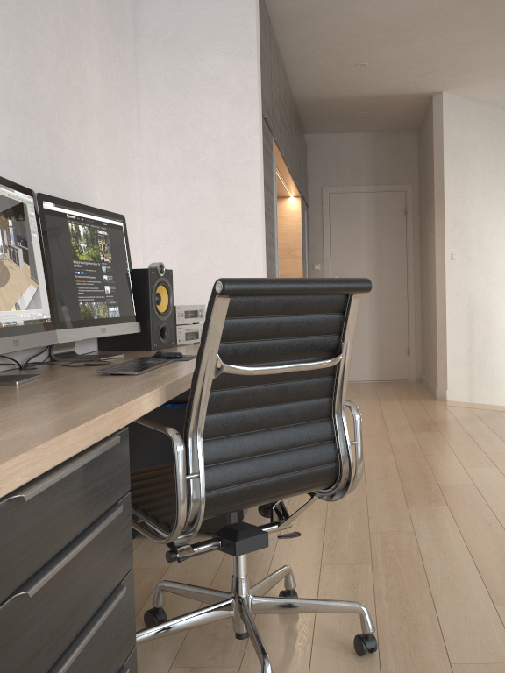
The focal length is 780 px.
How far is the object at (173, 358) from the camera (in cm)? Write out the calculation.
Endpoints: (151, 356), (194, 359)
True size ≈ 14.9 cm
Size in pixels = √((194 - 151)² + (359 - 356)²) = 43 px
Depth = focal length × true size / size in pixels = 780 × 14.9 / 43 = 270.3 cm
